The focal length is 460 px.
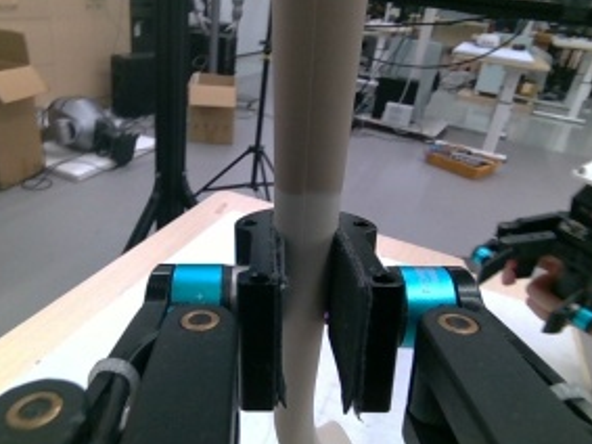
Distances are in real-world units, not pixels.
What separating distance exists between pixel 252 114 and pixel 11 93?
192.2 cm

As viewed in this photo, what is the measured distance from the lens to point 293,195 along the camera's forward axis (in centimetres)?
8.6

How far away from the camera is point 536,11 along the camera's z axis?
100.9 cm

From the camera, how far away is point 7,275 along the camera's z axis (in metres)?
1.468

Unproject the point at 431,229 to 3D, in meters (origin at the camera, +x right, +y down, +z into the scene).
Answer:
(0.656, 0.036, 2.276)

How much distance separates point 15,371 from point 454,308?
0.454 m

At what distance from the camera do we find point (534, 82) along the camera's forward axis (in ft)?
13.933

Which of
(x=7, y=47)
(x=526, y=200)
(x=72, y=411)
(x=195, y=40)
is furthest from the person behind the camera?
(x=195, y=40)

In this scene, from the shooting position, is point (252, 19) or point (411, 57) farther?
point (252, 19)

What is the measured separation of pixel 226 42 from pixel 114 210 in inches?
91.25

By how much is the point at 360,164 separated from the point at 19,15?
213.1 cm

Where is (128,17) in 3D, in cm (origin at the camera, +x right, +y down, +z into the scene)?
(-117.7, -143.5, 310.9)

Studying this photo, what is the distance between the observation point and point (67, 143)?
2308mm

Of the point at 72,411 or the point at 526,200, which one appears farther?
the point at 526,200

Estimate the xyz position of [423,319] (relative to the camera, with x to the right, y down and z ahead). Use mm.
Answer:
(20, 16, 74)

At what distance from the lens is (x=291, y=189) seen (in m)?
0.086

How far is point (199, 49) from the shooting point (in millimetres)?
3594

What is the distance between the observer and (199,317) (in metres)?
0.069

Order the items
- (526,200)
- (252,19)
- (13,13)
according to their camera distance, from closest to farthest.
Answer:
(13,13) → (526,200) → (252,19)

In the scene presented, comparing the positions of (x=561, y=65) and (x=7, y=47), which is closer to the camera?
(x=7, y=47)

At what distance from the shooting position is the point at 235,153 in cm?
275.6

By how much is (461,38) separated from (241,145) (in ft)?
7.295

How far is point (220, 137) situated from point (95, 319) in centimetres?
247.1
